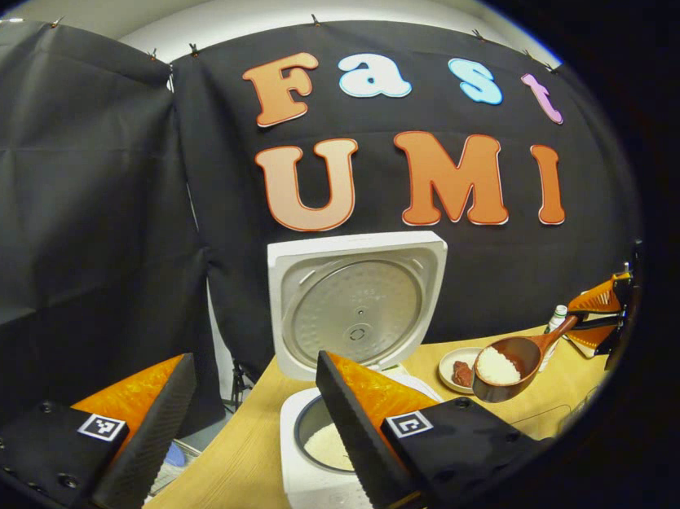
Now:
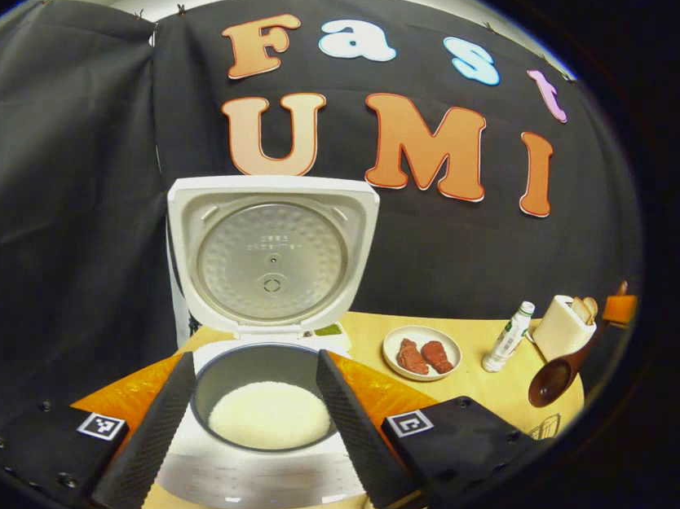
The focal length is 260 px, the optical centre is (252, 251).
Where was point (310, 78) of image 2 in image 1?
[337, 122]
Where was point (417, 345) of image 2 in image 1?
[468, 364]
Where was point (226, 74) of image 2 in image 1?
[254, 122]
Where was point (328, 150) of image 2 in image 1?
[364, 195]
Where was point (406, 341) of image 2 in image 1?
[458, 363]
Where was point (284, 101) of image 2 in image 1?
[317, 149]
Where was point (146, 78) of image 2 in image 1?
[172, 127]
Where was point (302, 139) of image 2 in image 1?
[339, 187]
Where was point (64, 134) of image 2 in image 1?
[102, 189]
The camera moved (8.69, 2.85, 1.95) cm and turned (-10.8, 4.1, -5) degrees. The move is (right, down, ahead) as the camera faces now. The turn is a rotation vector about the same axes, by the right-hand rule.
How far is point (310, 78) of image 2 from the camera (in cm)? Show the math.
In image 1: (337, 122)
Lens distortion: too large to triangulate
Depth: about 57.6 cm
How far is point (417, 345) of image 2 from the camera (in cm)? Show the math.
In image 1: (468, 364)
Lens distortion: too large to triangulate
Depth: about 48.9 cm
